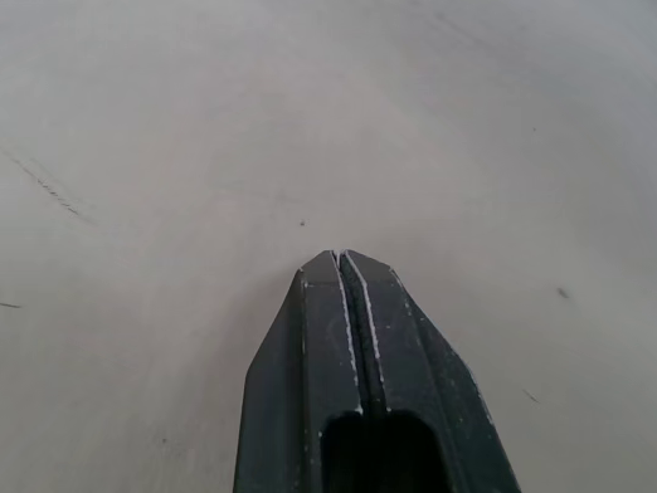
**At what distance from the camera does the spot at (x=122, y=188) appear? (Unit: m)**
About 0.100 meters from the camera.

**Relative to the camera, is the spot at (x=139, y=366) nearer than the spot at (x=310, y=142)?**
Yes.

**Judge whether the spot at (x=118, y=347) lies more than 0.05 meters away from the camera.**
Yes.

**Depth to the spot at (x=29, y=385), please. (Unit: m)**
About 0.078 meters from the camera.

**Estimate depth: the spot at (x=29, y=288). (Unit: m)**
It's about 0.086 meters away.

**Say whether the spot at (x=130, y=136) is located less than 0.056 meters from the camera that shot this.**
No.

